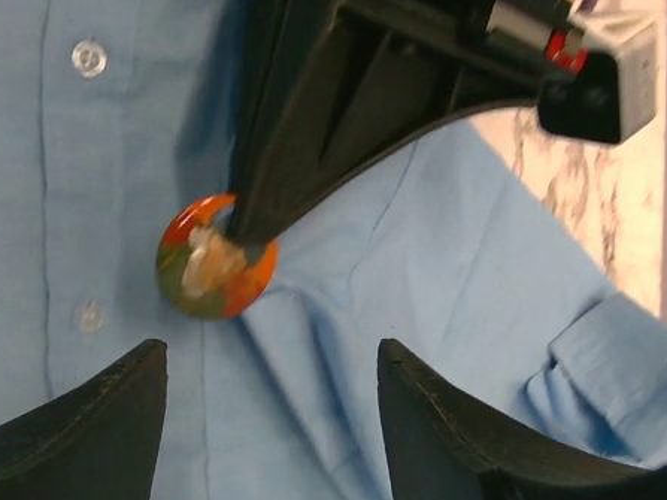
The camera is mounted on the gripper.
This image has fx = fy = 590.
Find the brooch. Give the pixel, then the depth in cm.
(217, 260), 19.0 centimetres
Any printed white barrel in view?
No
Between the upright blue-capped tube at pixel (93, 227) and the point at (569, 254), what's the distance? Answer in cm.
I'd need a view that shows the upright blue-capped tube, and this one doesn't.
